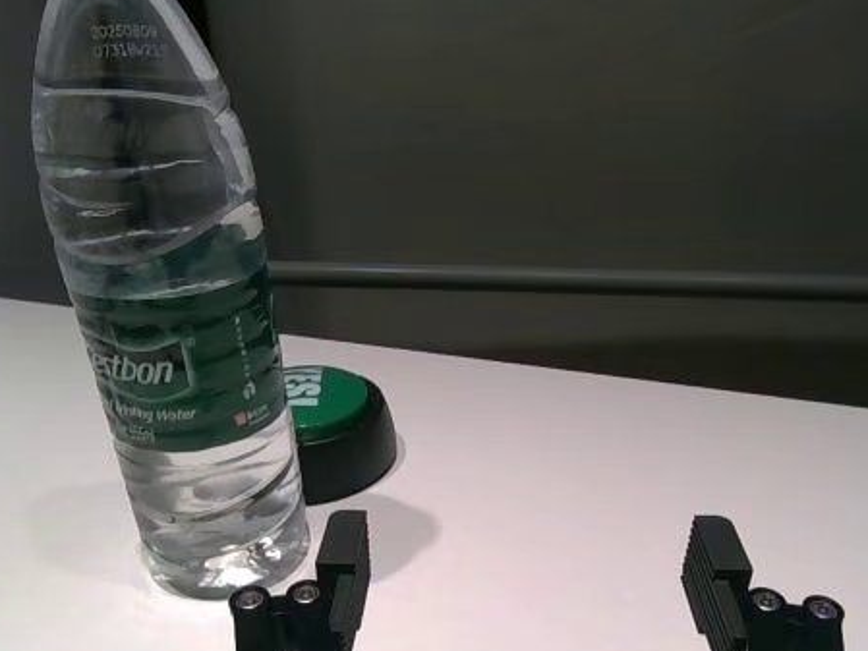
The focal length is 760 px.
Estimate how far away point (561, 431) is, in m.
0.391
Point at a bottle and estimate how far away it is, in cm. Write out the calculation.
Pixel: (174, 298)
Endpoints: (71, 297), (268, 258)
Apparent size = √((268 − 71)² + (297 − 258)²) = 201 px
Actual size ≈ 5.9 cm
Distance from the camera = focal length × actual size / apparent size = 760 × 5.9 / 201 = 22.3 cm
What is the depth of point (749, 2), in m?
0.712
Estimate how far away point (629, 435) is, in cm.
38.7
